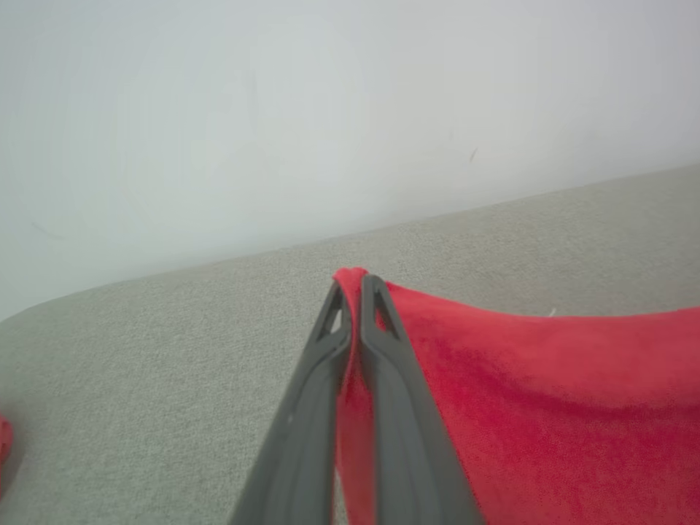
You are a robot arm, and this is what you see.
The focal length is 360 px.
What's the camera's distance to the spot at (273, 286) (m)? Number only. 0.296
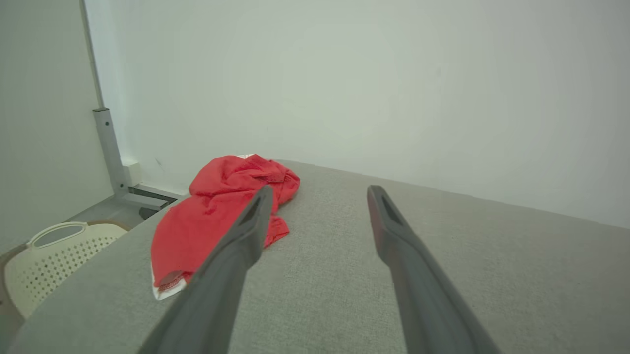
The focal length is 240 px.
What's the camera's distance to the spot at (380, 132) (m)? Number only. 0.643
